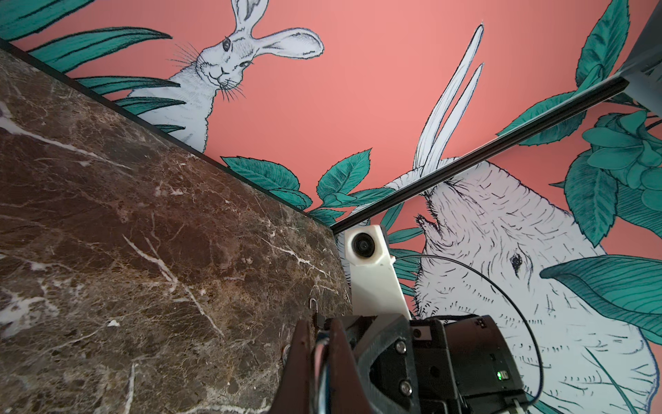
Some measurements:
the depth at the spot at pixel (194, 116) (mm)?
402 millimetres
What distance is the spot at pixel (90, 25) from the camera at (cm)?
27.2 centimetres
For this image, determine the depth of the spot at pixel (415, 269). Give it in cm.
76.9 centimetres
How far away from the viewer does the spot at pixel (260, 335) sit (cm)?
36.9 centimetres
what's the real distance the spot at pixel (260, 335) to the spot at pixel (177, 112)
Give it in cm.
36.6 centimetres
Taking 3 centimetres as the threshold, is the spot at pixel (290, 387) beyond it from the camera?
Yes
